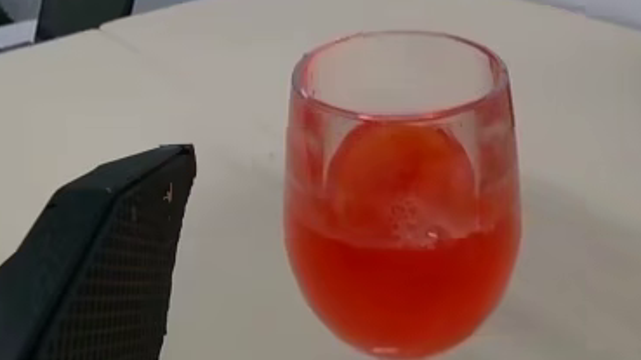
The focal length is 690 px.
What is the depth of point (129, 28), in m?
0.72
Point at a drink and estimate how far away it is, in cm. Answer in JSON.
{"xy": [403, 254], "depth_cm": 16.5}
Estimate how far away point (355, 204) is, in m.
0.16
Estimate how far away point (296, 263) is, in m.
0.19
